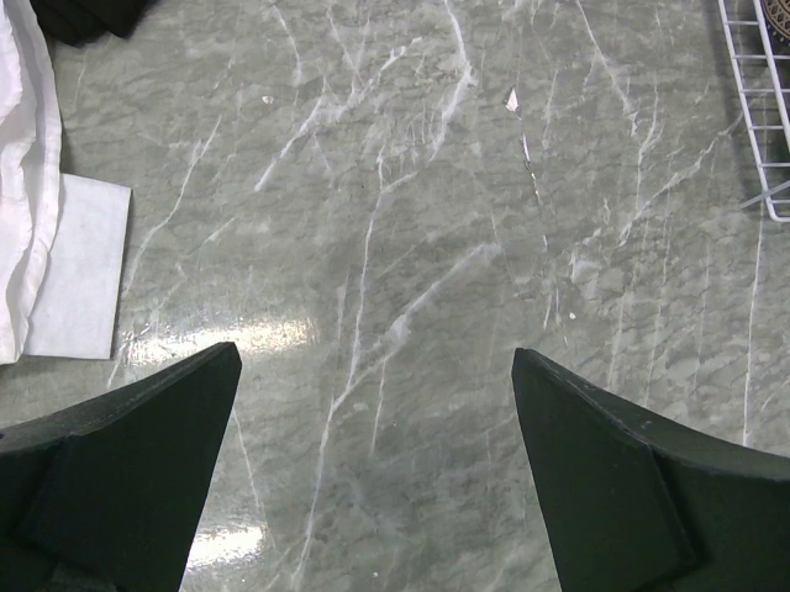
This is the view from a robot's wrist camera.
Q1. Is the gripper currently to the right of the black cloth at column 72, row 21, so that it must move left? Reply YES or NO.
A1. YES.

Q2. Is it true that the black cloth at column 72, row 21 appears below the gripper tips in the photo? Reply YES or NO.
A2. NO.

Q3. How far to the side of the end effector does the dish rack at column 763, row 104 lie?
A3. Right: 12.0 inches.

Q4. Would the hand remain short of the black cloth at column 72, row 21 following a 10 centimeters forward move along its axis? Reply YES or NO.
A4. YES.

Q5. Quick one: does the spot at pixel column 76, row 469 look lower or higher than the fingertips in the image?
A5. Lower.

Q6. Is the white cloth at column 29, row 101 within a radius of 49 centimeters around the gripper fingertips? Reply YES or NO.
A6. YES.

